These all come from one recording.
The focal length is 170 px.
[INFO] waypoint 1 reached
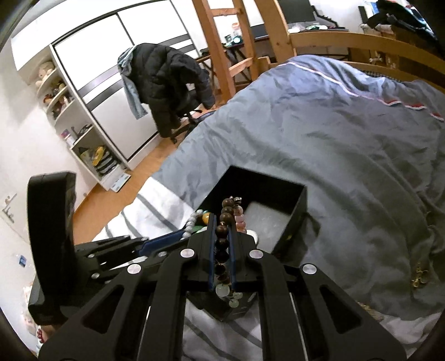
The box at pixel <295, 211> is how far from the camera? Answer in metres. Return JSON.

{"answer_m": 0.169}

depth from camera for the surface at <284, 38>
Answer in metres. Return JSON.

{"answer_m": 0.537}

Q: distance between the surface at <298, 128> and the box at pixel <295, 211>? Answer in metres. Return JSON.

{"answer_m": 0.218}

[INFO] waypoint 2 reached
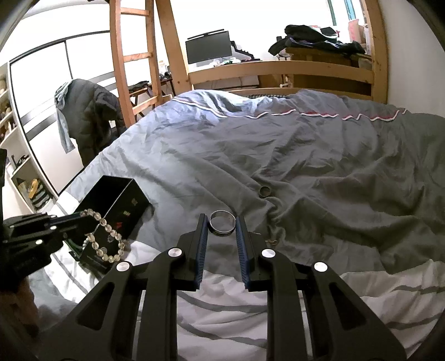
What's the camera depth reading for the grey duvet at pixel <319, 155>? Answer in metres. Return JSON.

{"answer_m": 0.311}

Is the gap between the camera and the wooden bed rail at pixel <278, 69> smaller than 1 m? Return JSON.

{"answer": true}

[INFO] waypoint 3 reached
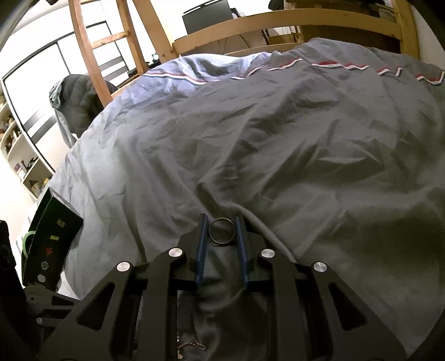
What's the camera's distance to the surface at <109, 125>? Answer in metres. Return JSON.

{"answer_m": 0.351}

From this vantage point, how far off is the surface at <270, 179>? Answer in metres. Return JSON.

{"answer_m": 0.126}

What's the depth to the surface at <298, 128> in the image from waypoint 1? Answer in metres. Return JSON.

{"answer_m": 0.319}

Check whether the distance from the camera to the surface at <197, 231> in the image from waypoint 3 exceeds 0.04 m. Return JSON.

{"answer": true}

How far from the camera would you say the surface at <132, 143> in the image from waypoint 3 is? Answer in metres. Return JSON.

{"answer_m": 0.234}

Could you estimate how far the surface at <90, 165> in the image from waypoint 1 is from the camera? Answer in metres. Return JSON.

{"answer_m": 1.614}

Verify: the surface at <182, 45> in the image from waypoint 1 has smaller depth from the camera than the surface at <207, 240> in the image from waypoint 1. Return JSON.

{"answer": false}

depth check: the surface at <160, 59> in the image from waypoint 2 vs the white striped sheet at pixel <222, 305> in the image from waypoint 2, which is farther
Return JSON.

{"answer": "surface at <160, 59> in the image from waypoint 2"}

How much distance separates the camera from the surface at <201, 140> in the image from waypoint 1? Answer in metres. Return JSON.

{"answer_m": 0.370}

